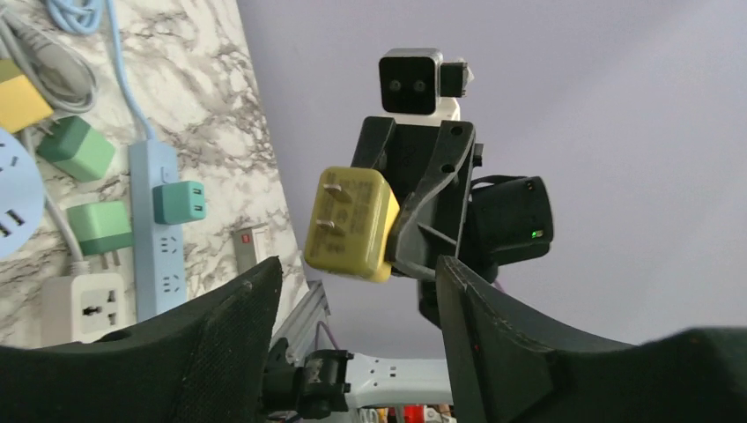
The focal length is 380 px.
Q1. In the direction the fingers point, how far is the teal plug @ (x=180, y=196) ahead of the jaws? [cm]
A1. 19 centimetres

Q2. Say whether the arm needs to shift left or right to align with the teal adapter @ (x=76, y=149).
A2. Left

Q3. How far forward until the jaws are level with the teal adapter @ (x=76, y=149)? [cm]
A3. 17 centimetres

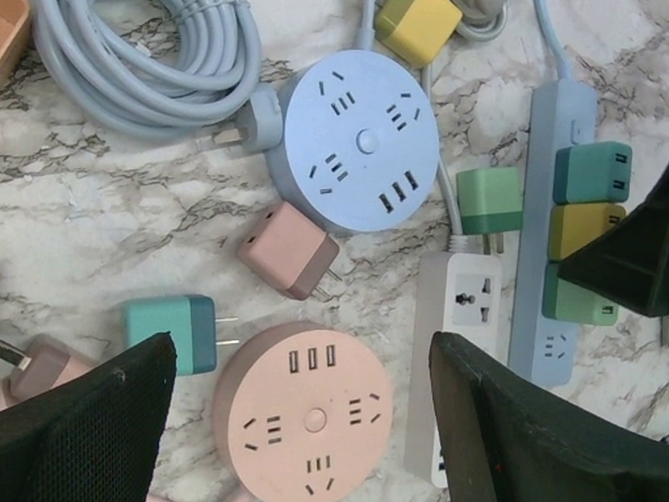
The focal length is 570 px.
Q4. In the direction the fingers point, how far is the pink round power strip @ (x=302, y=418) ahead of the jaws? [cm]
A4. 7 centimetres

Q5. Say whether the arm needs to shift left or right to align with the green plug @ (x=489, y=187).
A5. Right

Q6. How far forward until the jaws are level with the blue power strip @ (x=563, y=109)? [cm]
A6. 28 centimetres

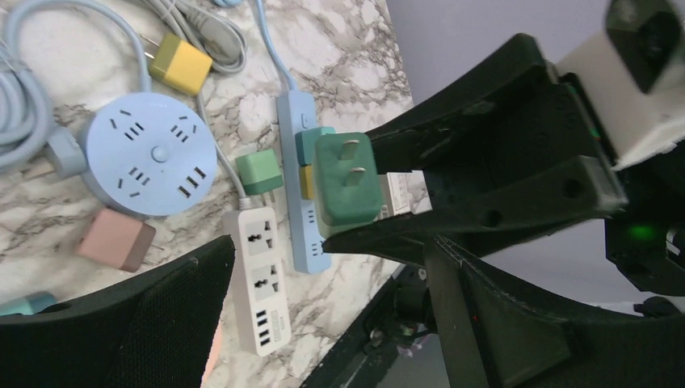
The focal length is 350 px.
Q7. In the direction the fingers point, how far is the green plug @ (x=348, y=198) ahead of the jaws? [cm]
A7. 2 centimetres

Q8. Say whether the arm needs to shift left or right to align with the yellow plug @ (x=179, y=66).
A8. Left

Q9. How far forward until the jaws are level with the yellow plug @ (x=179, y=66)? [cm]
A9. 22 centimetres

